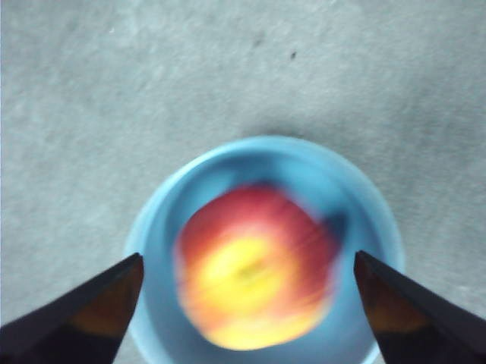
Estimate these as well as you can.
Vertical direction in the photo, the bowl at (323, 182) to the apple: down.
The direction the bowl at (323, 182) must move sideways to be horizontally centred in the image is left.
